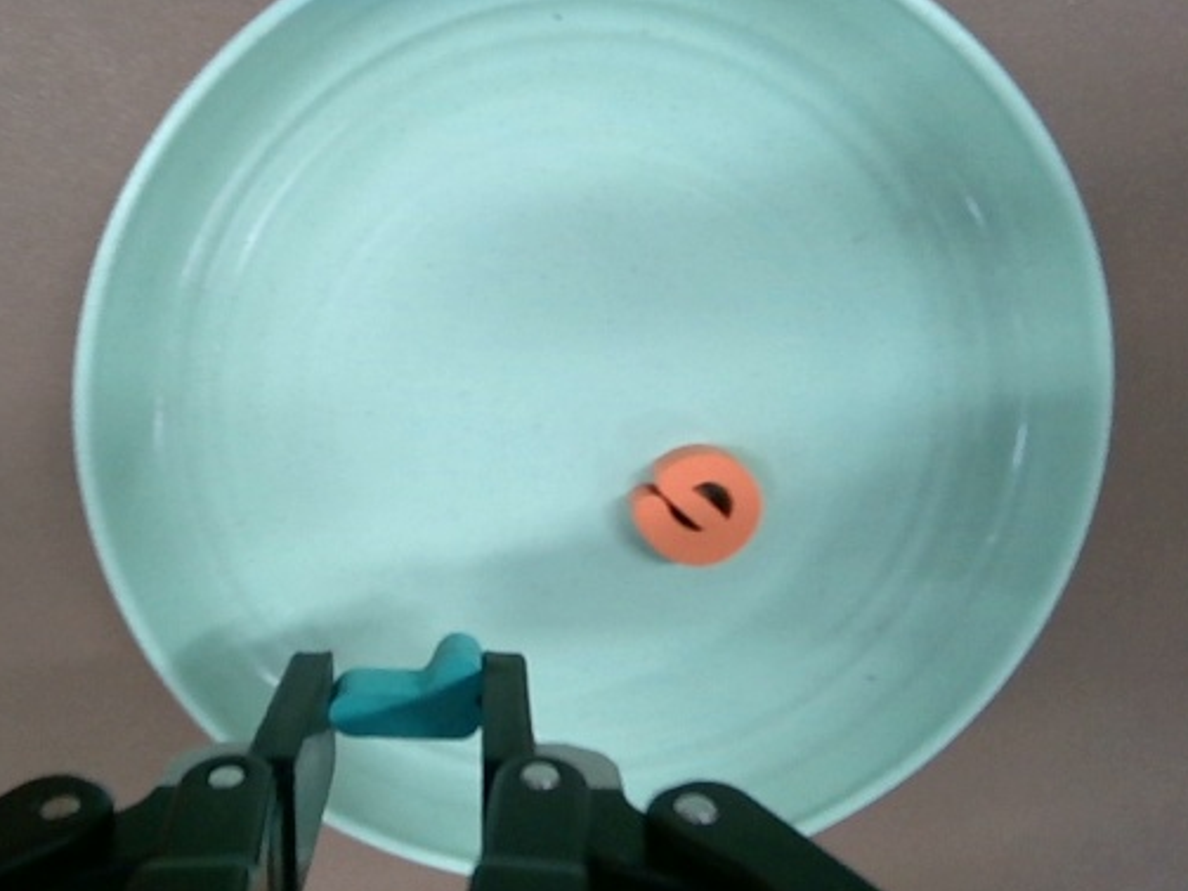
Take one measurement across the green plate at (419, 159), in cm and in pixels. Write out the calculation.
Actual span ≈ 19.3 cm
Opposite edges: (94, 260), (1109, 423)
Span in pixels = √((1109 − 94)² + (423 − 260)²) = 1028 px
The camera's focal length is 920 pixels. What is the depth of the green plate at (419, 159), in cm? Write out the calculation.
Distance from the camera = focal length × actual span / span in pixels = 920 × 19.3 / 1028 = 17.3 cm
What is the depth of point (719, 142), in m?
0.18
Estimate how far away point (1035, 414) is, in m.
0.18
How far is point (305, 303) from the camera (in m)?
0.19
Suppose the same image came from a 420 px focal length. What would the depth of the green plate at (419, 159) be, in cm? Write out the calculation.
Distance from the camera = focal length × actual span / span in pixels = 420 × 19.3 / 1028 = 7.9 cm
